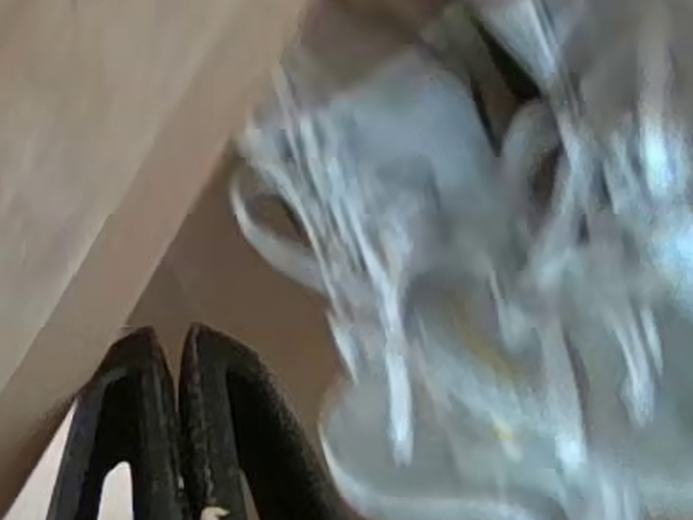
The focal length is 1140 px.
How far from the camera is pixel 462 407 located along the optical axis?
15.02 inches

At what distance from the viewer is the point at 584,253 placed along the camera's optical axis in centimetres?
32.9

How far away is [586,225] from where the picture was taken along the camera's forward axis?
0.326 meters

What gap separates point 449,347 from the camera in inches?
14.59

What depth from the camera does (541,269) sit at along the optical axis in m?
0.338

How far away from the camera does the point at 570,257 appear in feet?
1.086

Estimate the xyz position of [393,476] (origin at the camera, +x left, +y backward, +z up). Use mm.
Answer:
(-15, -395, -73)

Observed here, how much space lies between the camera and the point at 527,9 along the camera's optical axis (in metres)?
0.347

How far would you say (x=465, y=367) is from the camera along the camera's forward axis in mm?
366

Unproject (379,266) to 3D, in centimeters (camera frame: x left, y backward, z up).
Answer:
(-0.9, -40.2, -0.3)

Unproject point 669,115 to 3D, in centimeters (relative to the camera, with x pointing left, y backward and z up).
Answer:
(-7.5, -30.8, 3.4)

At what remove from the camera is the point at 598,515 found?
352 mm
